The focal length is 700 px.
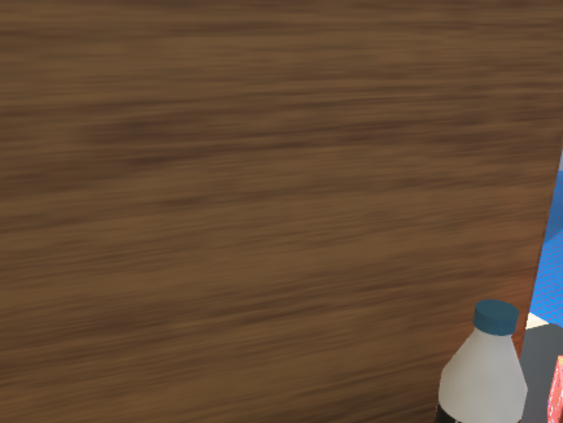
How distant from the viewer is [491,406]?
0.487m

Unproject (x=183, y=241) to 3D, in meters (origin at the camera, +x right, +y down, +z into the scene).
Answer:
(-0.067, 0.021, 0.481)

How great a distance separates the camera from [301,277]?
532mm

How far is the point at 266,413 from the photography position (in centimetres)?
56.3

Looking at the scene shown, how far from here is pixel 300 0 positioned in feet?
1.502

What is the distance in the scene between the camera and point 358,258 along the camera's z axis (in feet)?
1.798

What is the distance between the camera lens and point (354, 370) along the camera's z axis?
0.587 m

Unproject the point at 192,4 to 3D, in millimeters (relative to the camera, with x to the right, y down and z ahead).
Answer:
(-53, -124, 431)

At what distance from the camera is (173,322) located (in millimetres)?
499

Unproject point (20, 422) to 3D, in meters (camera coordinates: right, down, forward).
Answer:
(-0.179, 0.144, 0.476)

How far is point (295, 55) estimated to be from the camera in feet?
1.538

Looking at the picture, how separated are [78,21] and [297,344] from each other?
28.8 cm

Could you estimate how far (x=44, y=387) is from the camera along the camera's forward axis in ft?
1.559
